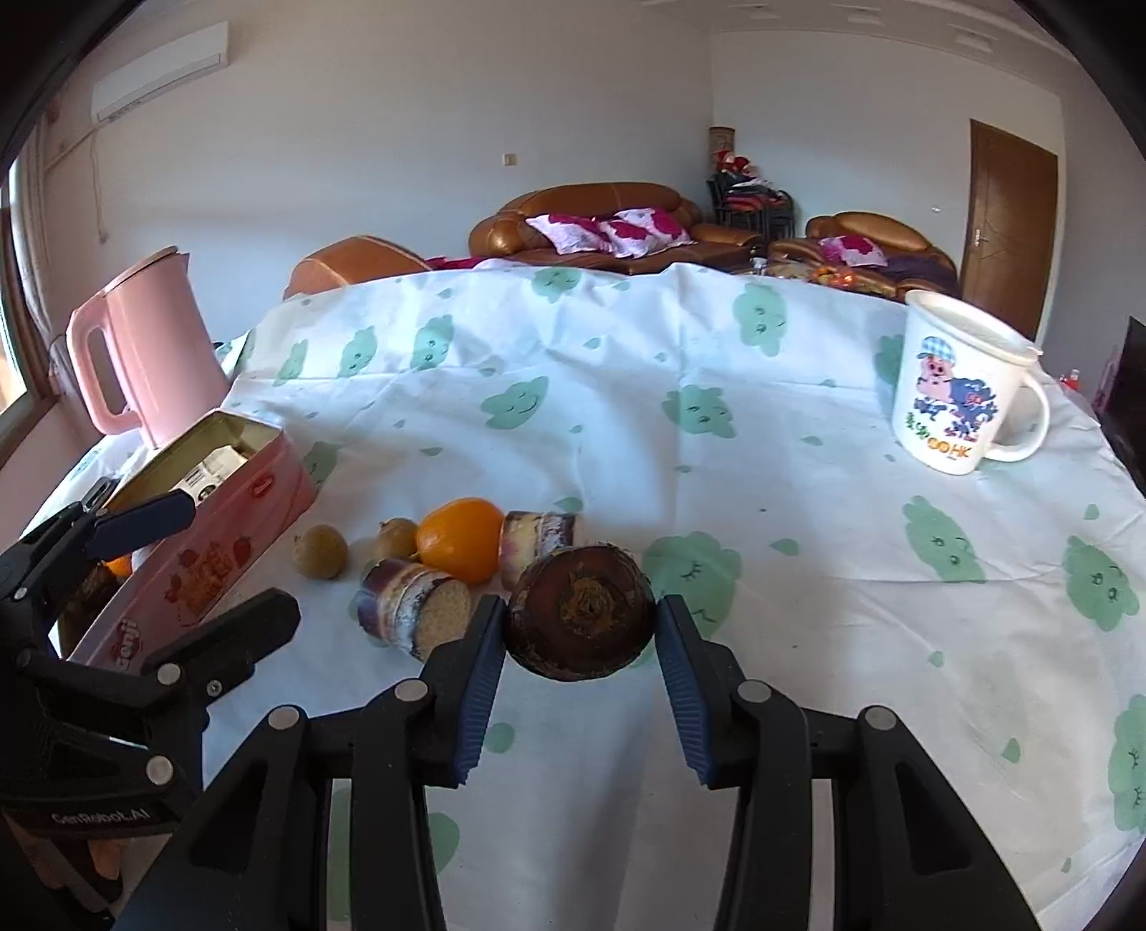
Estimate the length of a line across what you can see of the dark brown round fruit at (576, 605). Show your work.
Physical size ≈ 3.5 cm
Endpoints: (570, 549), (586, 679)
Size in the image = √((586 - 570)² + (679 - 549)²) = 131 px
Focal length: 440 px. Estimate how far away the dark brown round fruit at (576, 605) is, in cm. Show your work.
Depth = focal length × physical size / size in the image = 440 × 3.5 / 131 = 11.8 cm
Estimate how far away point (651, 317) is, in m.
0.324
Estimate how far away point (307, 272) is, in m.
1.184
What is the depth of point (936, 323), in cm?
17.2
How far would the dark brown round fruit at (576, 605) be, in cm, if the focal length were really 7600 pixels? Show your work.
Depth = focal length × physical size / size in the image = 7600 × 3.5 / 131 = 203.1 cm
